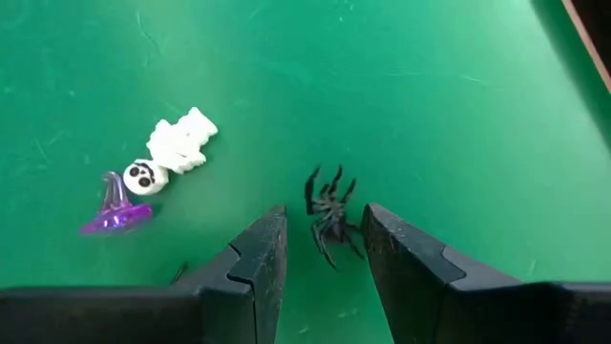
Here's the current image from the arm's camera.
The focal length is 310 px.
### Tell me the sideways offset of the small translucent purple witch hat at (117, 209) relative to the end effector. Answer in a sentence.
Measured sideways from the fingers, the position of the small translucent purple witch hat at (117, 209) is 7.6 cm left.

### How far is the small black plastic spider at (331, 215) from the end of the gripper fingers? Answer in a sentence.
The gap from the gripper tips to the small black plastic spider at (331, 215) is around 0.3 cm.

